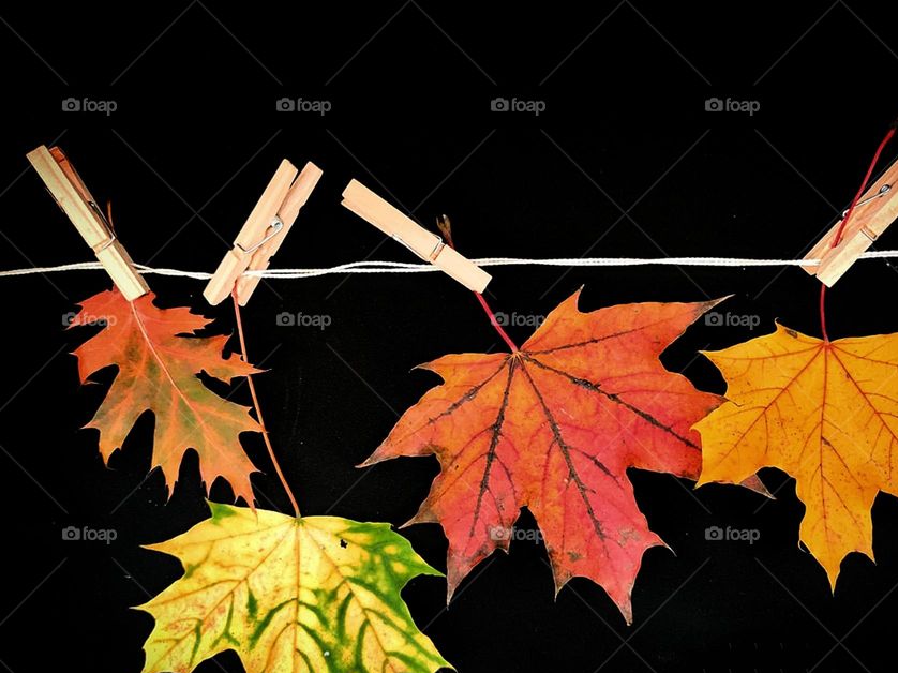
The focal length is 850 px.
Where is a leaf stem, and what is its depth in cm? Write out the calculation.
Pixel: (258, 408)
Opposite edges: (233, 288), (297, 518)
Apparent size = sqrt((297 - 233)**2 + (518 - 288)**2) = 239 px
Real size ~ 9.7 cm
Depth = focal length * real size / apparent size = 850 * 9.7 / 239 = 34.5 cm
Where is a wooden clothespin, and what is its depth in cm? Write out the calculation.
Pixel: (87, 219)
Opposite edges: (39, 147), (139, 296)
Apparent size = sqrt((139 - 39)**2 + (296 - 147)**2) = 179 px
Real size ~ 6.8 cm
Depth = focal length * real size / apparent size = 850 * 6.8 / 179 = 32.3 cm
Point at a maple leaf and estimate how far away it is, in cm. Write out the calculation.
Pixel: (558, 439)
Opposite edges: (410, 523), (716, 301)
Apparent size = sqrt((716 - 410)**2 + (523 - 301)**2) = 378 px
Real size ~ 14.9 cm
Depth = focal length * real size / apparent size = 850 * 14.9 / 378 = 33.5 cm
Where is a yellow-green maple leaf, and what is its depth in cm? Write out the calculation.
Pixel: (297, 618)
Opposite edges: (149, 548), (449, 666)
Apparent size = sqrt((449 - 149)**2 + (666 - 548)**2) = 322 px
Real size ~ 13.5 cm
Depth = focal length * real size / apparent size = 850 * 13.5 / 322 = 35.6 cm
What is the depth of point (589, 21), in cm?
36.0
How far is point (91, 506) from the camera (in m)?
0.387
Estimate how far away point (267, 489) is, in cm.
38.3
